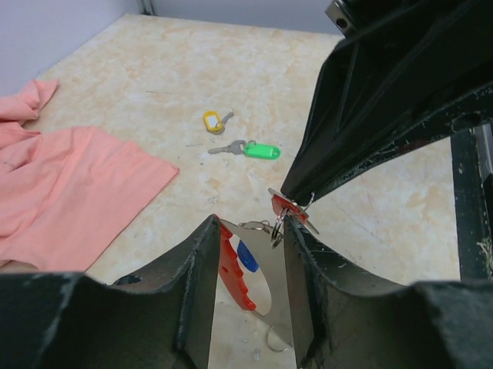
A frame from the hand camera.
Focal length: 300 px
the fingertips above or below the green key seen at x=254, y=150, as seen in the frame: below
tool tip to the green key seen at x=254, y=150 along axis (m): 0.212
